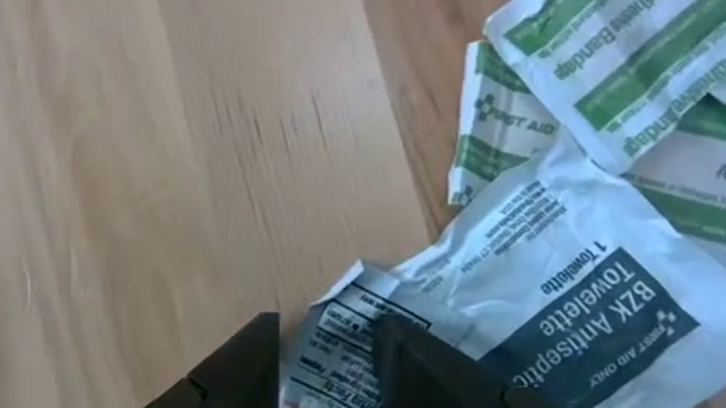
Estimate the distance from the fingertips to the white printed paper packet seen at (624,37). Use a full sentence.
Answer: The gap between the jaw tips and the white printed paper packet seen at (624,37) is about 3 inches.
